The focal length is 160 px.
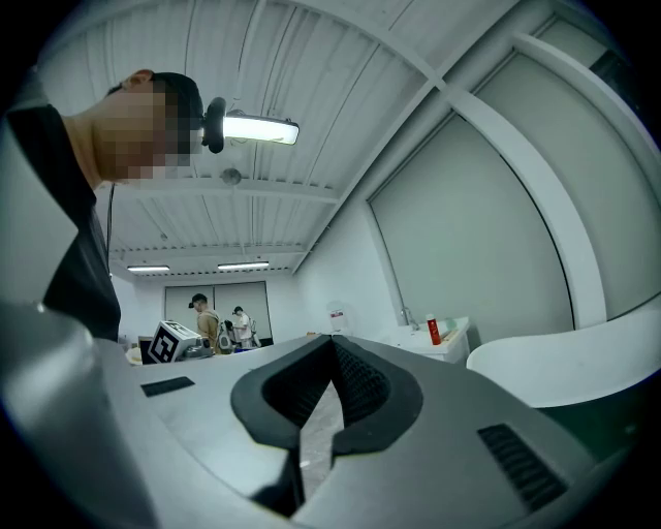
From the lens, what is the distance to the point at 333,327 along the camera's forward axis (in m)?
2.52

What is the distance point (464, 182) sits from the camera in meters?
1.07

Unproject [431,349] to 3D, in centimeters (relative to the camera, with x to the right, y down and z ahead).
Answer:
(63.4, 55.4, 81.7)

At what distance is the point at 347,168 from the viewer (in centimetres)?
203.5

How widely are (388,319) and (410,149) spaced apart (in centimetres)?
204.0

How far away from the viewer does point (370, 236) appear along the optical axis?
6.681 feet

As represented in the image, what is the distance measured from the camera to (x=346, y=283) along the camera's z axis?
2.62 m

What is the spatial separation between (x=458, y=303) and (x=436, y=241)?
2.085 feet

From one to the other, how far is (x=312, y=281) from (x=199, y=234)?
2862 mm

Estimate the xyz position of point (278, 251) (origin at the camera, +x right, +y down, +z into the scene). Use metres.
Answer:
(-1.318, -0.272, 3.778)

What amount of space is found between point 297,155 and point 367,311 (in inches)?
89.69

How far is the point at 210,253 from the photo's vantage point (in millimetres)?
3104

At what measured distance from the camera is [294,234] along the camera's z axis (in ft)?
11.55

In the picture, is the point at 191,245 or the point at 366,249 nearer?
the point at 366,249

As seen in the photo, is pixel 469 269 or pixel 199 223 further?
pixel 199 223

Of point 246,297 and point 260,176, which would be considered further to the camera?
point 246,297

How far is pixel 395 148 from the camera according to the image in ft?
4.95

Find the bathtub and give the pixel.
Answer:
(578, 362)
